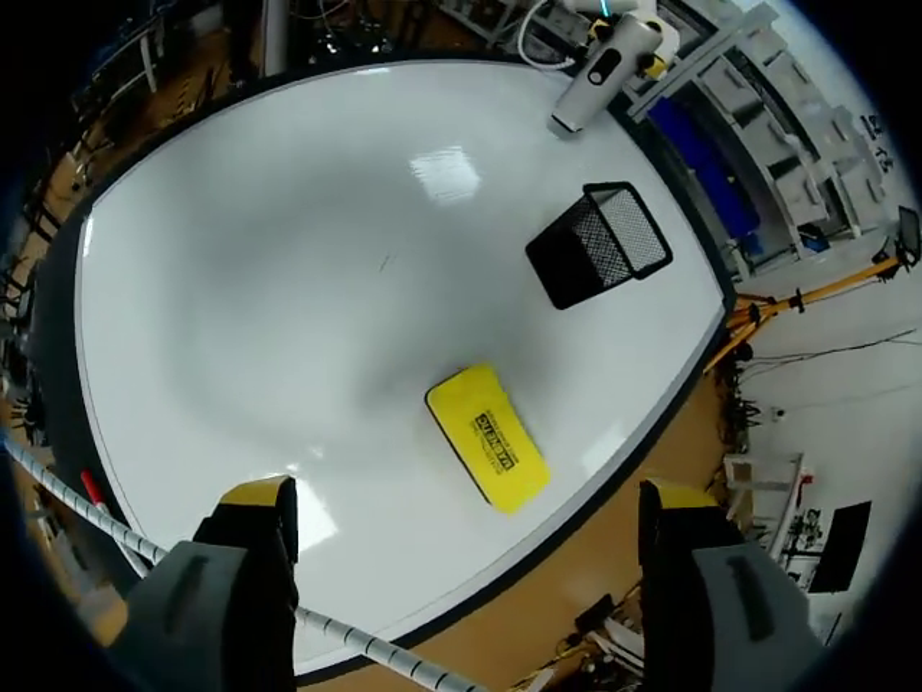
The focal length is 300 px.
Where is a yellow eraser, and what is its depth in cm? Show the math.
Pixel: (471, 410)
Edge pixels: (459, 457), (519, 422)
Apparent span = √((519 − 459)² + (457 − 422)²) = 69 px
True span ≈ 5.0 cm
Depth = focal length × true span / apparent span = 300 × 5.0 / 69 = 21.7 cm
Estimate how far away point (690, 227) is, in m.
0.425
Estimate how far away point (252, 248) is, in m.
0.192
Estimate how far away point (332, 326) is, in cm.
20.7
